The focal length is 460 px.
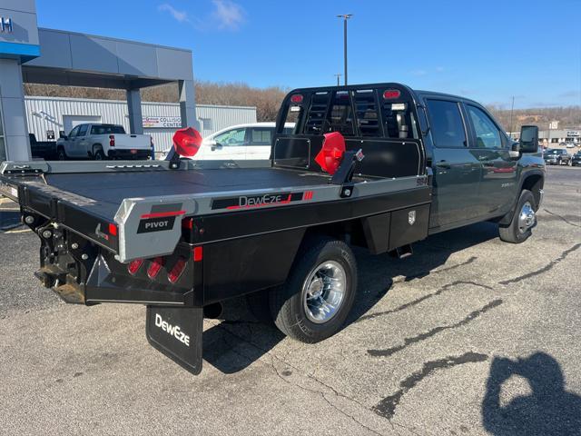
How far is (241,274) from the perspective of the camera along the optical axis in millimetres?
2900

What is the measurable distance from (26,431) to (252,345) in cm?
161

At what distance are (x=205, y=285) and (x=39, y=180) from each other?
2.25 meters

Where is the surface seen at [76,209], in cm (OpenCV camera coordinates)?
(-127, -5, 276)

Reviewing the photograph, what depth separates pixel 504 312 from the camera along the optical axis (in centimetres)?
443

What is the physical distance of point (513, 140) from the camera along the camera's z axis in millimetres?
6602

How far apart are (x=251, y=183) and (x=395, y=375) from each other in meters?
2.15

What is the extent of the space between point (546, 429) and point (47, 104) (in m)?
35.8

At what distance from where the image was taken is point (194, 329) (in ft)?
9.24

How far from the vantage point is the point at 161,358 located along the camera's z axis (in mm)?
3473

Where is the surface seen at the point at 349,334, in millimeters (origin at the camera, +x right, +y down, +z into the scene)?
(498, 978, 3895)

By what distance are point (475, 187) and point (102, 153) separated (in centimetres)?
1690

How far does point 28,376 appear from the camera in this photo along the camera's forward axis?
3193 millimetres

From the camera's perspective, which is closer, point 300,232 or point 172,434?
point 172,434

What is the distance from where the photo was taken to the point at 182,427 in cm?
268

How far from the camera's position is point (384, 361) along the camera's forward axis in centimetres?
346

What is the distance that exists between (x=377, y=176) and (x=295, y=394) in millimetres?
2700

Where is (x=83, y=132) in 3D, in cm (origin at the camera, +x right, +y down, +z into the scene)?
(-897, -372, 2017)

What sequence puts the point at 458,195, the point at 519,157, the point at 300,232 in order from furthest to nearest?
the point at 519,157 > the point at 458,195 > the point at 300,232

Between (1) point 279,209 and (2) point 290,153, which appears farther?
(2) point 290,153

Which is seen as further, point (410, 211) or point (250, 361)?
point (410, 211)

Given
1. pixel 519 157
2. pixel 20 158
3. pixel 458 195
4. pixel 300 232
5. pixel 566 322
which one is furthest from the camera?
pixel 20 158

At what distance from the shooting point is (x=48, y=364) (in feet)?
11.0
